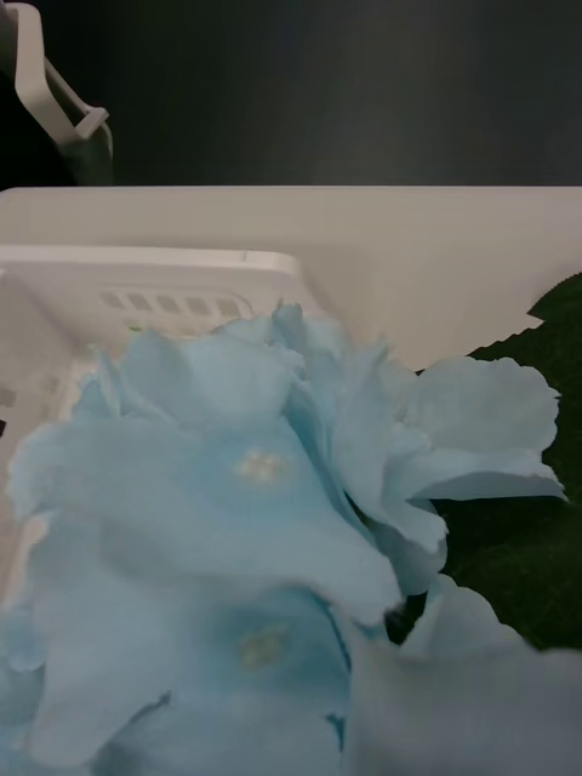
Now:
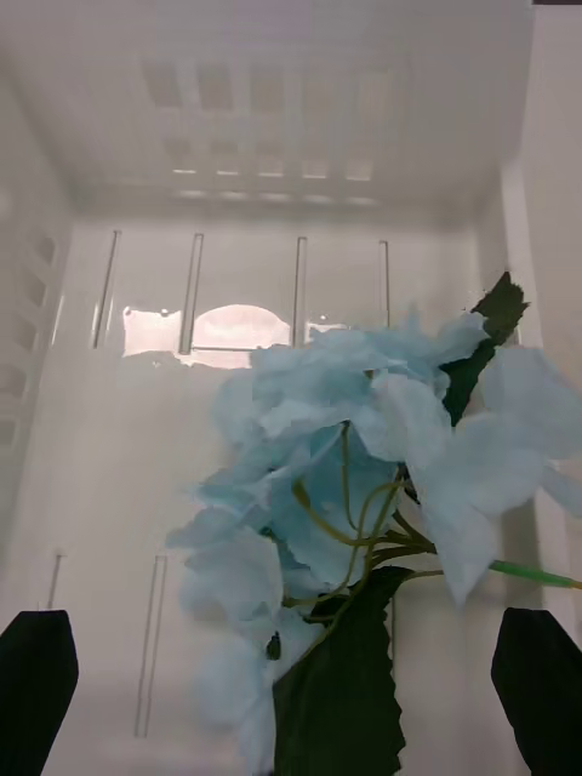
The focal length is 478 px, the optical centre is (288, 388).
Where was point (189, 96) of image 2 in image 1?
[123, 302]
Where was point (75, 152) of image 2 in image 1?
[70, 321]
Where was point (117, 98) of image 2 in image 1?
[85, 301]
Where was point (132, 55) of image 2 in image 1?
[87, 286]
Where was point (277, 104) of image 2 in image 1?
[173, 307]
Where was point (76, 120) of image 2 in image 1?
[67, 309]
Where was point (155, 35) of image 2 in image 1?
[96, 279]
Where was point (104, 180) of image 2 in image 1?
[90, 333]
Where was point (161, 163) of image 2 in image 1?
[120, 328]
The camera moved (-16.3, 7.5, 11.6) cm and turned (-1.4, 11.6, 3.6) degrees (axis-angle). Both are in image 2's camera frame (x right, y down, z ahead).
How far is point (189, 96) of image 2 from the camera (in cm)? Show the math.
In image 1: (123, 302)
Lens distortion: small
With the camera's turn undone = (123, 302) rotated by (1.4, -11.6, -3.6) degrees = (-3, 296)
Disparity in y = 296 - 96 = 200 px
Pixels from centre = 296 - 388 = -92 px
Depth = (focal length * move down - pixels from centre * move ahead) / disparity = (478 * 7.5 - (-92) * 11.6) / 200 = (3585 - (-1067.2)) / 200 = 4652.2 / 200 = 23.3 cm
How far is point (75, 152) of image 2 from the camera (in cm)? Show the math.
In image 1: (70, 321)
Lens distortion: small
With the camera's turn undone = (70, 321) rotated by (1.4, -11.6, -3.6) degrees = (-67, 319)
Disparity in y = 319 - 152 = 167 px
Pixels from centre = 319 - 388 = -69 px
Depth = (focal length * move down - pixels from centre * move ahead) / disparity = (478 * 7.5 - (-69) * 11.6) / 167 = (3585 - (-800.4)) / 167 = 4385.4 / 167 = 26.3 cm
